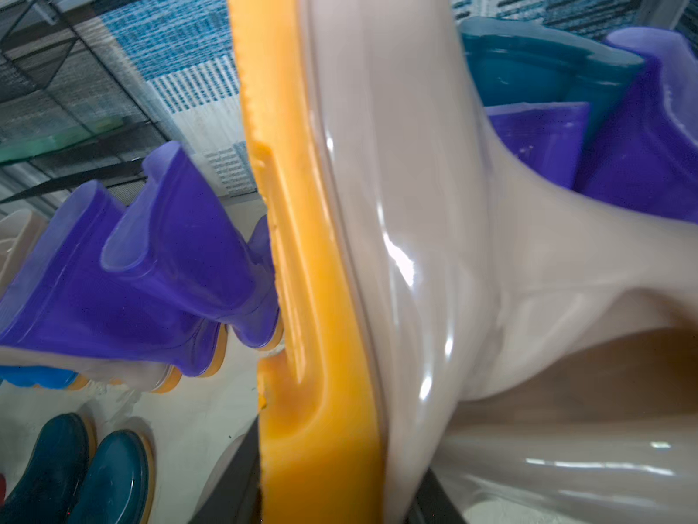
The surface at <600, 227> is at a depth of 8.0 cm.
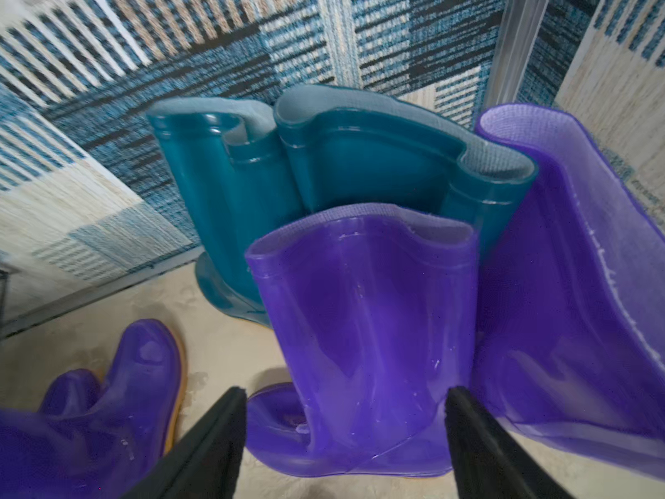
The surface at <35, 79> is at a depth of 29.5 cm.
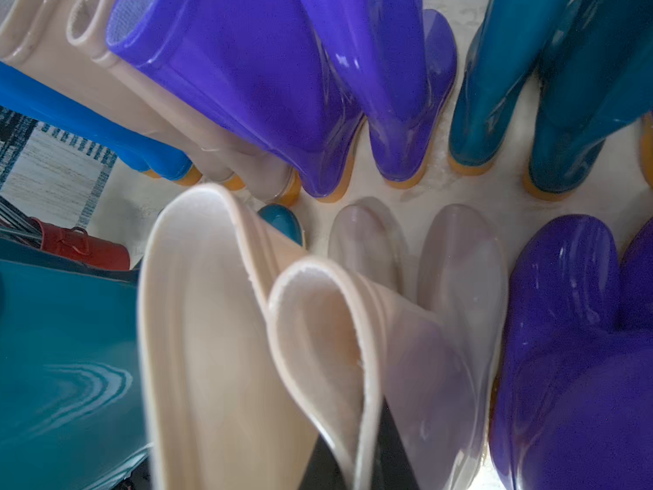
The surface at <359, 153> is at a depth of 42.1 cm.
